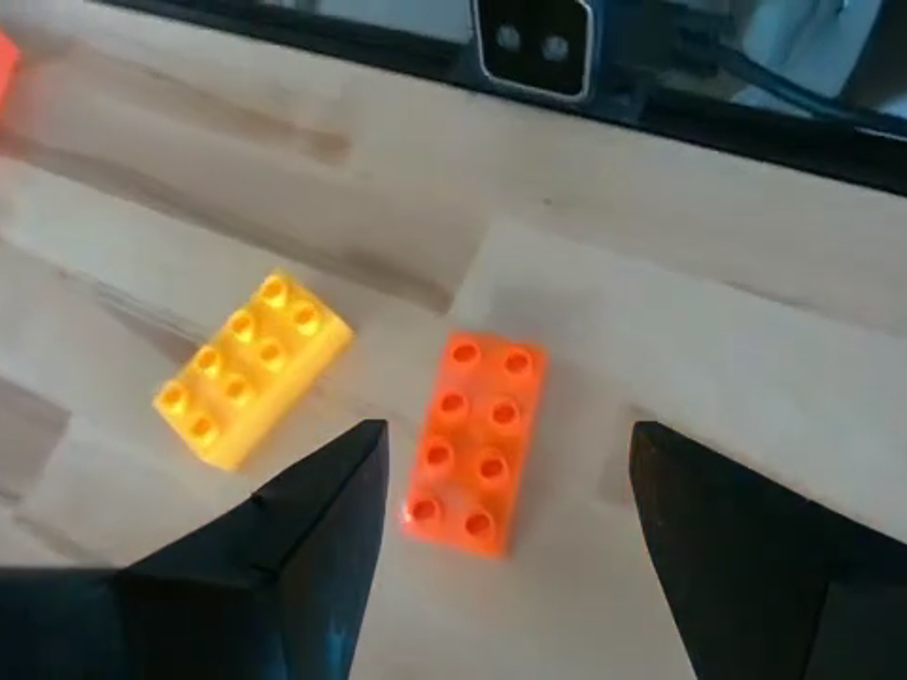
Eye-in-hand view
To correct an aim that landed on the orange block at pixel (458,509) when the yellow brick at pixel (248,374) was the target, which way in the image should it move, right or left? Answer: left
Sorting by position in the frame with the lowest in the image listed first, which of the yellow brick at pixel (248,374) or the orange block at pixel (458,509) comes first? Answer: the orange block
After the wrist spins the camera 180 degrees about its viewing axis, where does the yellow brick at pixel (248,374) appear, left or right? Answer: right
